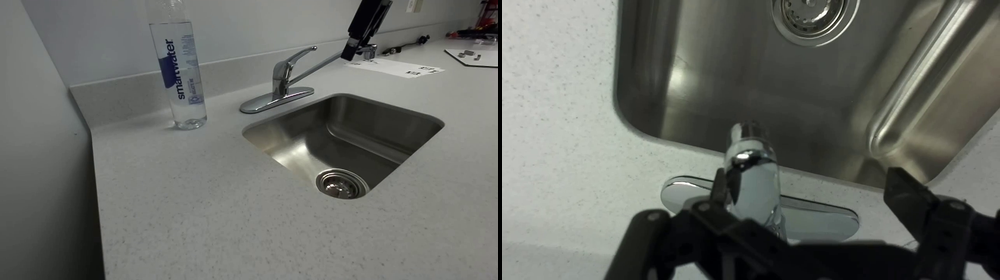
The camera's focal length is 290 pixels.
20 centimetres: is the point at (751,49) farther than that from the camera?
Yep

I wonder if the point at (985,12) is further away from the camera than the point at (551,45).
Yep

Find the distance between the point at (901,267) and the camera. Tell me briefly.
Estimated at 8.5 centimetres.

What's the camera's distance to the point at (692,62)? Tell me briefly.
Looks like 40.2 centimetres.

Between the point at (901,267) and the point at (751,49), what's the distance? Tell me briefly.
Just about 36.1 centimetres.

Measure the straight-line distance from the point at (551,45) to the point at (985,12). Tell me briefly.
Just about 46.3 centimetres.

